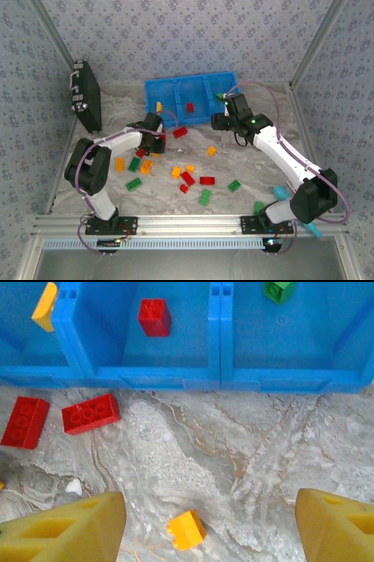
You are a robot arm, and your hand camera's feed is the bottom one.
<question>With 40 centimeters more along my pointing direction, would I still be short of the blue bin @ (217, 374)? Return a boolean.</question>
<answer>False</answer>
